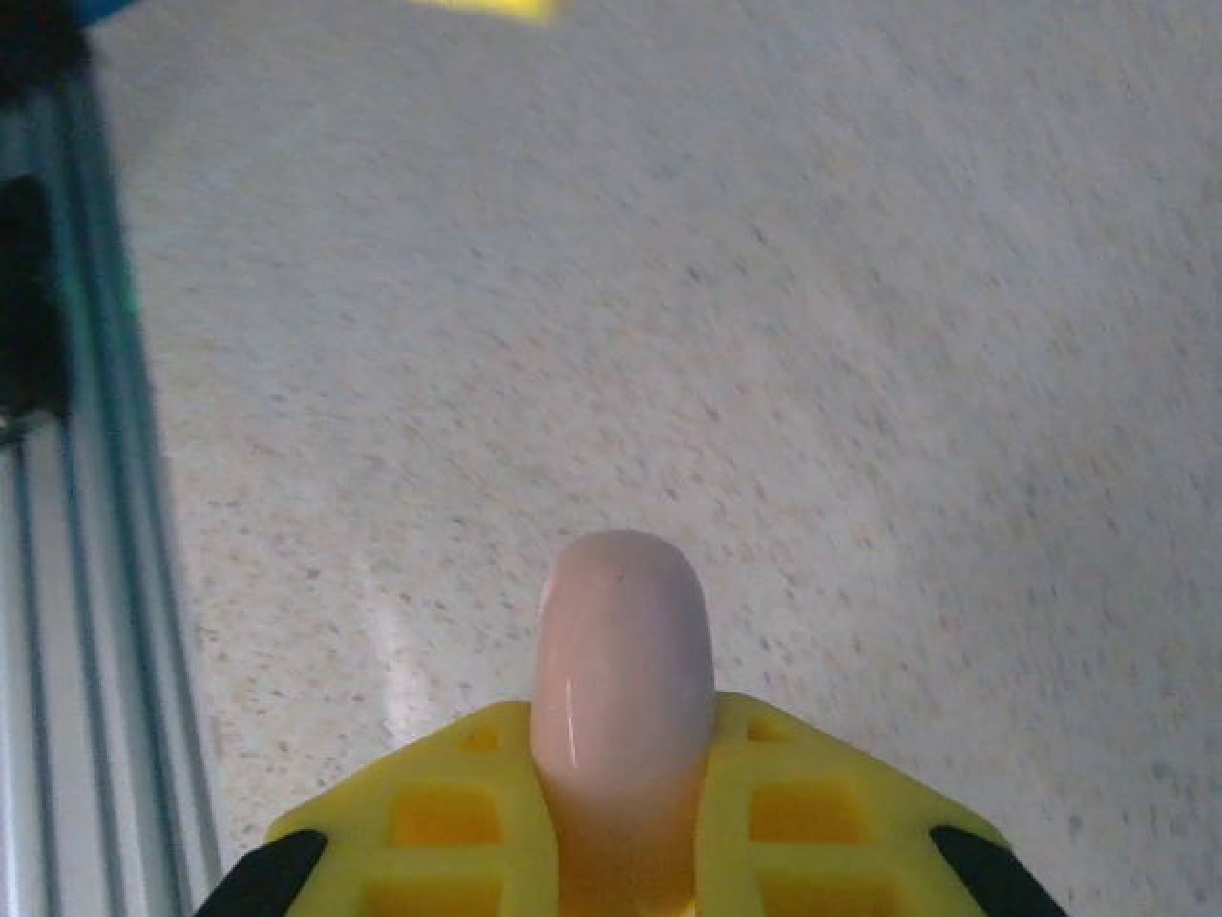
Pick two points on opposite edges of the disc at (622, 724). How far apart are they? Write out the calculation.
Physical size ~ 1.9 cm
Edges: (532, 719), (713, 730)
Size in the image = sqrt((713 - 532)**2 + (730 - 719)**2) = 181 px
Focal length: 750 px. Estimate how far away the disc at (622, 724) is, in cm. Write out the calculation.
Distance from the camera = focal length * physical size / size in the image = 750 * 1.9 / 181 = 7.9 cm
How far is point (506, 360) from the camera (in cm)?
35.3
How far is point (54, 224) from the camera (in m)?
0.480
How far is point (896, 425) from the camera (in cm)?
29.7
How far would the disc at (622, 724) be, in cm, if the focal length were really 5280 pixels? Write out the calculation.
Distance from the camera = focal length * physical size / size in the image = 5280 * 1.9 / 181 = 55.4 cm
